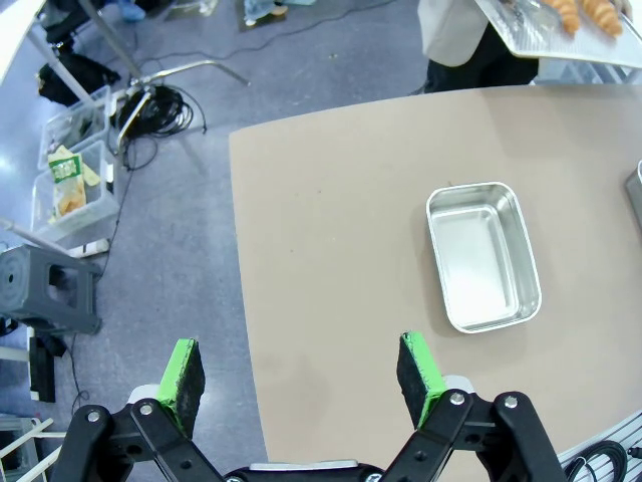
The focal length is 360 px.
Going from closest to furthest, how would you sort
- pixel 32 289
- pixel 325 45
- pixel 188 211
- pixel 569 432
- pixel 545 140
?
pixel 569 432, pixel 545 140, pixel 32 289, pixel 188 211, pixel 325 45

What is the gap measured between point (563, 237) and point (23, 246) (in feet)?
5.38

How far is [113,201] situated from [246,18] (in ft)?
4.08

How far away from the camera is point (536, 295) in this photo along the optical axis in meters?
0.41

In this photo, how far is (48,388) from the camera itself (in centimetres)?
135.5

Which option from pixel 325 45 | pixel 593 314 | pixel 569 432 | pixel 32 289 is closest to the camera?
pixel 569 432

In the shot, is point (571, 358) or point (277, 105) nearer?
point (571, 358)

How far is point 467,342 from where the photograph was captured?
0.44 metres

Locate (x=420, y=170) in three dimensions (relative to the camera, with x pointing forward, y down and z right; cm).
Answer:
(51.9, -11.3, 14.9)

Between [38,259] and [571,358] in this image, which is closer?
[571,358]

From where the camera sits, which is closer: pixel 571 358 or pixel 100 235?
pixel 571 358

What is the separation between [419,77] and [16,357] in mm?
2427

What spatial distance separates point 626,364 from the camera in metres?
0.40

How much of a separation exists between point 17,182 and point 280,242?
2.41m

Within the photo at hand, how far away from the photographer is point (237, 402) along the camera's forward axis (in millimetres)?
1281

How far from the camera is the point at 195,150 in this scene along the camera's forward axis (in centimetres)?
161.9

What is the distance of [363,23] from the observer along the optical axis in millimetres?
1705

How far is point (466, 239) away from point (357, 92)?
1.30m

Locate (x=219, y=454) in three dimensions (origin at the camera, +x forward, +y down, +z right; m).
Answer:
(1.218, 0.807, -0.394)

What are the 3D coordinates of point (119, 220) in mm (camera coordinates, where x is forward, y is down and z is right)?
(1593, -126, -981)

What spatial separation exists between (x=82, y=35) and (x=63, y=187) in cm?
147.7

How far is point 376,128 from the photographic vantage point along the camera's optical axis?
1.793 ft

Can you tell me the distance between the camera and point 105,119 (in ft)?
5.16
